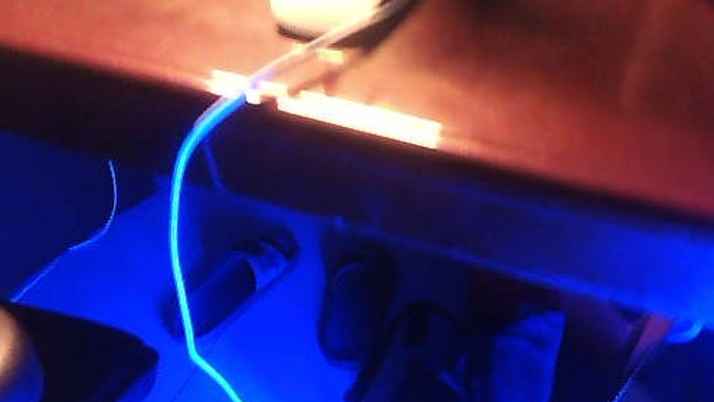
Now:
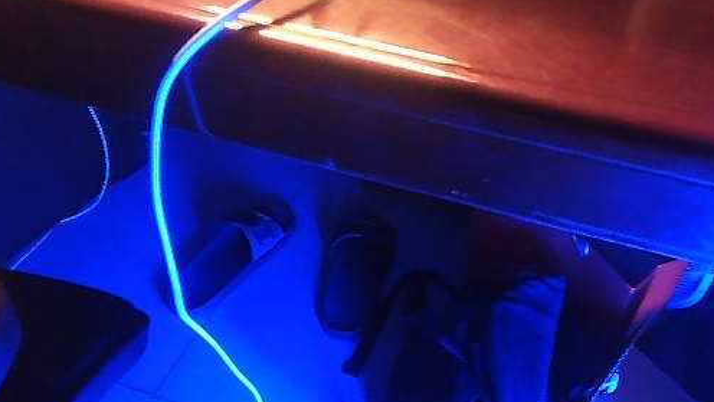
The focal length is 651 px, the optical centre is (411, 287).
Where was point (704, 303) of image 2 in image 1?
[702, 338]
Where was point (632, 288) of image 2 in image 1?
[630, 324]
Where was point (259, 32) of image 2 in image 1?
[277, 106]
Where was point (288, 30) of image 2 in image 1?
[303, 101]
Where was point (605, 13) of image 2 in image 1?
[598, 85]
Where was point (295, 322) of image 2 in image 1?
[298, 351]
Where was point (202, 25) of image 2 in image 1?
[222, 95]
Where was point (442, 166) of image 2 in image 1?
[446, 226]
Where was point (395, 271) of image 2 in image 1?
[396, 301]
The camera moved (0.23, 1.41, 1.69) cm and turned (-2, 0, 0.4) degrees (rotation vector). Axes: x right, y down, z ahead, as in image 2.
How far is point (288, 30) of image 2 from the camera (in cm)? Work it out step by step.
Same point in image 1: (303, 101)
Lens distortion: small
Corrected for the turn = (303, 101) rotated by (2, 0, -0.4) degrees = (300, 77)
Disparity in y = 77 − 30 = 47 px
Pixels from centre = 77 − 287 = -210 px
Depth = (focal length × move down − pixels from centre × move ahead) / disparity = (651 × 1.41 − (-210) × 1.69) / 47 = (917.91 − (-354.9)) / 47 = 1272.81 / 47 = 27.1 cm
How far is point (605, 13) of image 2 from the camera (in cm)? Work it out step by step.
Same point in image 1: (598, 85)
Lens distortion: small
Corrected for the turn = (598, 85) rotated by (2, 0, -0.4) degrees = (599, 58)
Disparity in y = 58 − 13 = 45 px
Pixels from centre = 58 − 287 = -229 px
Depth = (focal length × move down − pixels from centre × move ahead) / disparity = (651 × 1.41 − (-229) × 1.69) / 45 = (917.91 − (-387.01)) / 45 = 1304.92 / 45 = 29.0 cm
